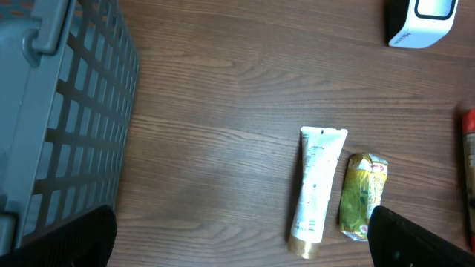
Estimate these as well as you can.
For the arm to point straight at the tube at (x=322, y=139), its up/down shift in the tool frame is 11.2 cm down.
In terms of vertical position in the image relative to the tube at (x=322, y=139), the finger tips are further down.
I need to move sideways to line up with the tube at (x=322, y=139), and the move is 13.9 cm to the right.
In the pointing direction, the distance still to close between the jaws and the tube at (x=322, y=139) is 28.5 cm.
